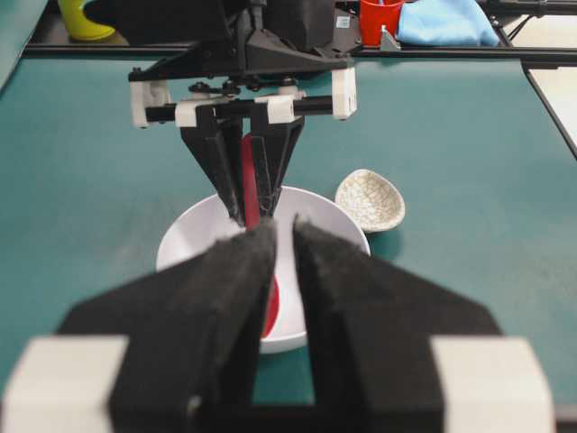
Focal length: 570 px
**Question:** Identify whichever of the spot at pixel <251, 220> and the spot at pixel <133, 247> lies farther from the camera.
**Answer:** The spot at pixel <133, 247> is deeper.

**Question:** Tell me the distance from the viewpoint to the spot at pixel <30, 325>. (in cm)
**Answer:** 41.7 cm or so.

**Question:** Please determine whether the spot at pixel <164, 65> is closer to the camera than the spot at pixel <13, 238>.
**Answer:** Yep

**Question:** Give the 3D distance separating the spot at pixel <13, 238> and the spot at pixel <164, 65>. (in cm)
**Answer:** Best guess: 25.8 cm.

